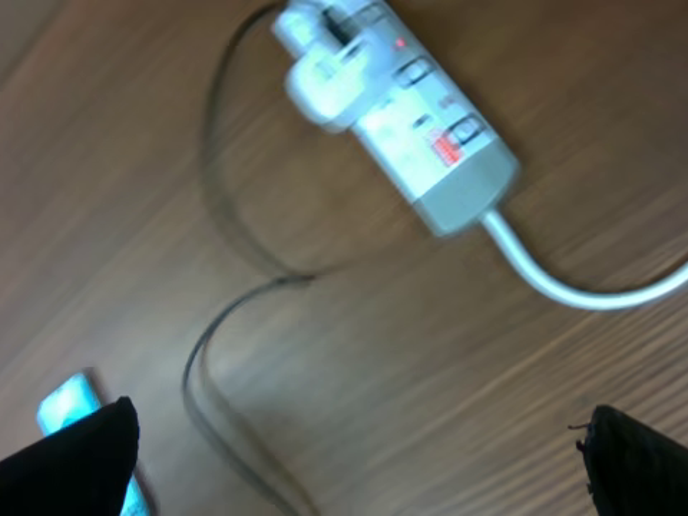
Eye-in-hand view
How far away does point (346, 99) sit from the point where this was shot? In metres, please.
0.298 m.

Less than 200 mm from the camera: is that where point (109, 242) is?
Nope.

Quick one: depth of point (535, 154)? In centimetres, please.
30.6 cm.

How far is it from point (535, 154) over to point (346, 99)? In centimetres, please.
13.1 cm.

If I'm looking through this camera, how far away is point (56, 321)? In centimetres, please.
45.6 cm.

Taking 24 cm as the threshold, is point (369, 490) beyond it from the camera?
Yep.

